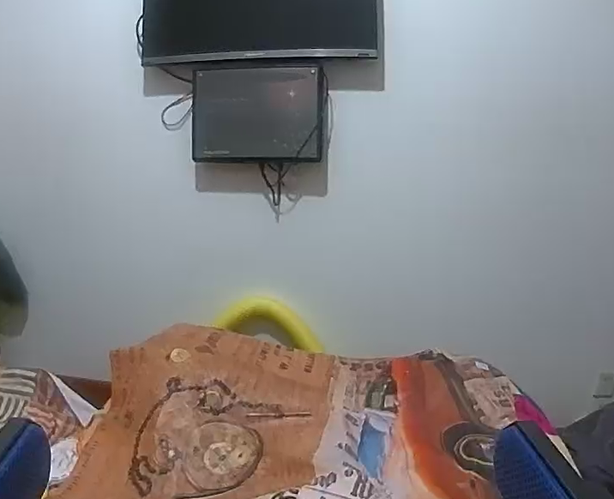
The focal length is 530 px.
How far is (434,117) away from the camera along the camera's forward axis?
5.091 ft

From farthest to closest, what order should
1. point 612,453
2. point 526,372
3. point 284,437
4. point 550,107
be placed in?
point 526,372
point 550,107
point 612,453
point 284,437

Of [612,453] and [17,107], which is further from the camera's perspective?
[17,107]

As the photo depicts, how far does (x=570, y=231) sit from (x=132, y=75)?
4.951 ft

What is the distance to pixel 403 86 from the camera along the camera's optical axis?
154.6cm

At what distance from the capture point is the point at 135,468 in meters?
0.743

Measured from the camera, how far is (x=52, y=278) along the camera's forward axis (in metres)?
1.759

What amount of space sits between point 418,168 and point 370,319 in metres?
0.498

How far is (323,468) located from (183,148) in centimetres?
121.6

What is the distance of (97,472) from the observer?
0.747 meters

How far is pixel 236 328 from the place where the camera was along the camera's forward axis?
169.3cm

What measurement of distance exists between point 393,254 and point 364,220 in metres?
0.138

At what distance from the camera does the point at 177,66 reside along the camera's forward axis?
1602mm

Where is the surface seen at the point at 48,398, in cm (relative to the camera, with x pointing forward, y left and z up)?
(110.2, 60.3, -34.6)

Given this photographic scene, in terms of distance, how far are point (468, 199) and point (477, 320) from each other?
1.272ft

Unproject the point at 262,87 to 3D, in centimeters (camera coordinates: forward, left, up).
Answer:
(151.0, 12.5, 48.0)

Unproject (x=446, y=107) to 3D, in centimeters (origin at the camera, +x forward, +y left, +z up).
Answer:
(154.2, -42.7, 43.3)

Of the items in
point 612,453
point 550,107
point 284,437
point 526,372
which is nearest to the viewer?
point 284,437

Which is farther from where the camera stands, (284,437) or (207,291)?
(207,291)

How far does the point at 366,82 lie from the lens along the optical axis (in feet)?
5.105

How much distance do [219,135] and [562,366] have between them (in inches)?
53.34

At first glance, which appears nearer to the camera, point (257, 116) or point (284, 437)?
point (284, 437)

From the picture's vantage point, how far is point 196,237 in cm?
168.6
